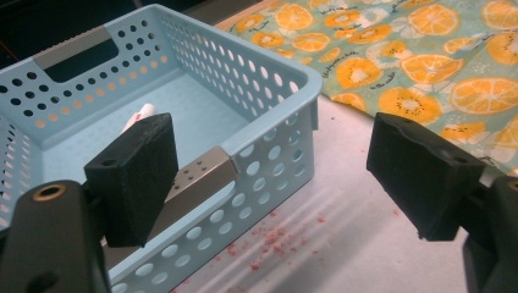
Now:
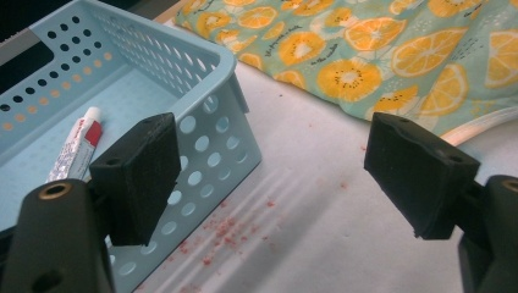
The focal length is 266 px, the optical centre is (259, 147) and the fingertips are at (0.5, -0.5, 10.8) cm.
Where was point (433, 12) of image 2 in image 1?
[492, 57]
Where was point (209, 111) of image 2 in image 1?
[288, 124]
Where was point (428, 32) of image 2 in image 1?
[487, 75]
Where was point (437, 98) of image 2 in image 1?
[514, 133]
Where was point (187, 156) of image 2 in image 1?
[260, 163]
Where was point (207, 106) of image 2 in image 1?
[287, 120]
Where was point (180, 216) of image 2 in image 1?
[237, 218]
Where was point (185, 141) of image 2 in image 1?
[263, 148]
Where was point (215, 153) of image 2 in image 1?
[281, 163]
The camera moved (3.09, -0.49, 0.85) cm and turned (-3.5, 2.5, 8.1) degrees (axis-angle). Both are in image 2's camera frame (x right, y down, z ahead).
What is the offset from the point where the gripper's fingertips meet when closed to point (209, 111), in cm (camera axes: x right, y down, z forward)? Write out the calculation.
Match in image 1: (288, 124)
Lens distortion: small
With the camera's turn undone = (288, 124) rotated by (3.5, -2.5, -8.1) degrees = (272, 105)
Disparity in x = 272 - 209 = 63 px
Pixels from centre = 272 - 259 = 13 px
Depth = (focal length * move right - pixels from centre * move ahead) / disparity = (266 * 3.09 - 13 * 0.85) / 63 = (821.94 - 11.05) / 63 = 810.89 / 63 = 12.9 cm
Right of the camera = (x - centre x) * depth / focal length = (209 - 259) * 12.9 / 266 = -2.4 cm
Down from the camera = (y - centre y) * depth / focal length = (111 - 147) * 12.9 / 266 = -1.7 cm
Offset = (right, down, depth) - fingertips = (-2.4, -1.7, 12.9) - (0.5, -0.5, 10.8) = (-2.9, -1.2, 2.1) cm
If I closed now, would that point be between the fingertips? no
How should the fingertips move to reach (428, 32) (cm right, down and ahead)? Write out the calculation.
Match in image 1: (487, 75)
Lens distortion: small
With the camera's turn undone = (487, 75) rotated by (3.5, -2.5, -8.1) degrees = (459, 30)
Disparity in x = 459 - 428 = 31 px
Pixels from centre = 459 - 259 = 200 px
Depth = (focal length * move right - pixels from centre * move ahead) / disparity = (266 * 3.09 - 200 * 0.85) / 31 = (821.94 - 170) / 31 = 651.94 / 31 = 21.0 cm
Right of the camera: about 13.5 cm
Down from the camera: about -9.2 cm
Offset = (right, down, depth) - fingertips = (13.5, -9.2, 21.0) - (0.5, -0.5, 10.8) = (13.0, -8.7, 10.2) cm
If I closed now, would that point be between the fingertips? no
